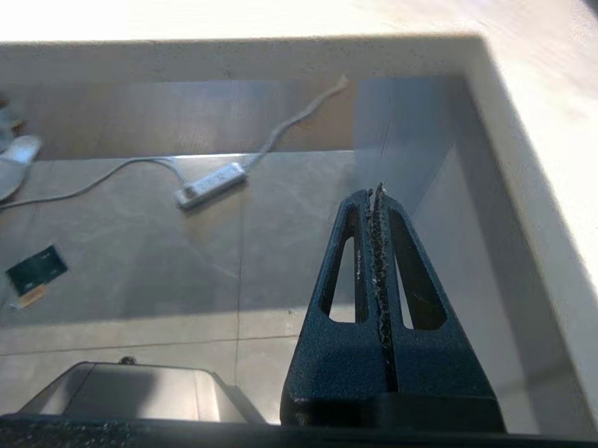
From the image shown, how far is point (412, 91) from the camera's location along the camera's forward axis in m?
0.565

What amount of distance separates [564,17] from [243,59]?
0.254m

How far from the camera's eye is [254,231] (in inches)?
45.77

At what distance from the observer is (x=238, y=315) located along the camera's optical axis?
104.5 cm

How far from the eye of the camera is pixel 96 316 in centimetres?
104.8

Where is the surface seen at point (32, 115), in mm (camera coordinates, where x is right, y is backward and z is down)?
(-889, -1410, -364)

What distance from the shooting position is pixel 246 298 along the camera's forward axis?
1.067 m

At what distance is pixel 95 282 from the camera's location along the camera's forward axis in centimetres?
109.2

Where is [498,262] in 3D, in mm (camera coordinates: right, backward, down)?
(169, -324, 32)

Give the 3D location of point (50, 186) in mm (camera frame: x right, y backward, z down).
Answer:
(-731, -1242, -109)

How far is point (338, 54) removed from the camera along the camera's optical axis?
301 millimetres

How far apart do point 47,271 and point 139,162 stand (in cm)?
40.3

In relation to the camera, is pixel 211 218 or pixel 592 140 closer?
pixel 592 140

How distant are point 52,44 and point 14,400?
0.965m

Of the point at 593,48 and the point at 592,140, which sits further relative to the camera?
the point at 593,48

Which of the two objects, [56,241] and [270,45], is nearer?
[270,45]

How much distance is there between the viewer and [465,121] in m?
0.375

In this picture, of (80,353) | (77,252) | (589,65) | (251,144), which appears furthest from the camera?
(251,144)

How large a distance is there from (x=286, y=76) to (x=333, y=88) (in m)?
1.214

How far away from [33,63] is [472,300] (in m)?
0.418

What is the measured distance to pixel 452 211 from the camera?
42.5cm

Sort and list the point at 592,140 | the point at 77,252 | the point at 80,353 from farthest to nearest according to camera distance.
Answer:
the point at 77,252 > the point at 80,353 > the point at 592,140

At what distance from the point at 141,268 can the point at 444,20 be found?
101.1cm
